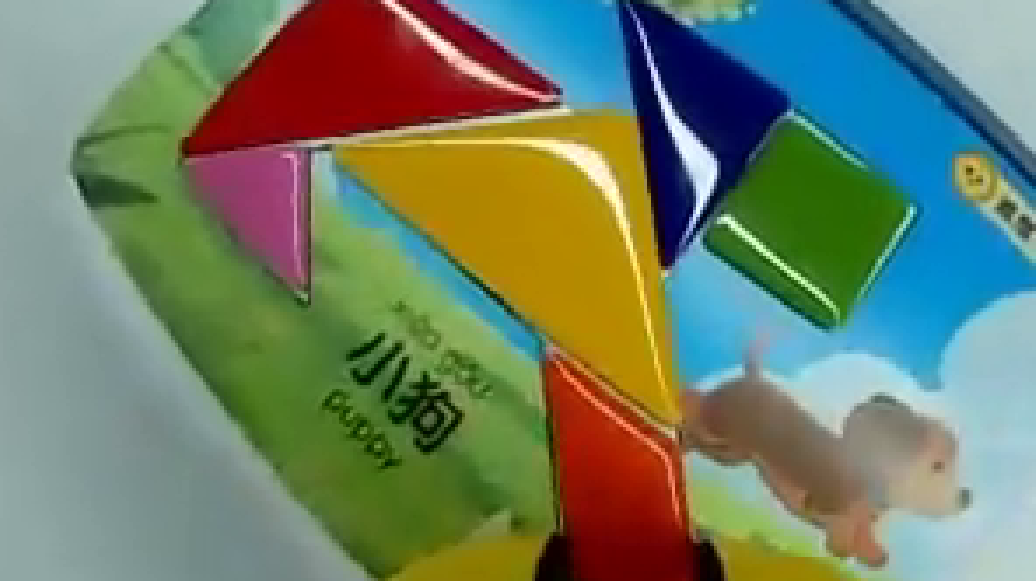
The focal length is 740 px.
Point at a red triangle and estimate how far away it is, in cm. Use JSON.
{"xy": [372, 61], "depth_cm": 14.0}
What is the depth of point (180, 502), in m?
0.132
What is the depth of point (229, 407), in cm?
12.4
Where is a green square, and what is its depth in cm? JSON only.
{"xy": [813, 218], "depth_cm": 13.4}
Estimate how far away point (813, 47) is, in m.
0.145
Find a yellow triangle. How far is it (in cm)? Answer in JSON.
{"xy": [533, 201], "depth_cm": 13.2}
